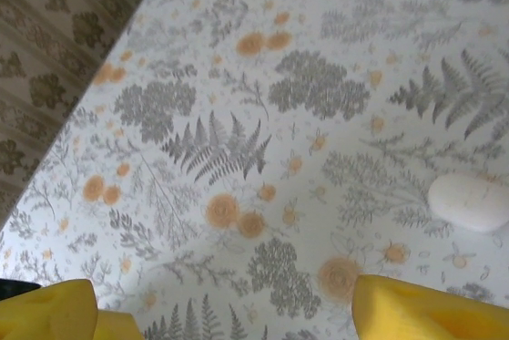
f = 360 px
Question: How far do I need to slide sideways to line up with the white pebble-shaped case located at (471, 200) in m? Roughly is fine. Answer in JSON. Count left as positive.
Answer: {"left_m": -0.20}

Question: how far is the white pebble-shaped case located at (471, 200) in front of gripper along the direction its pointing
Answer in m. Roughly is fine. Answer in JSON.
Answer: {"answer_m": 0.17}

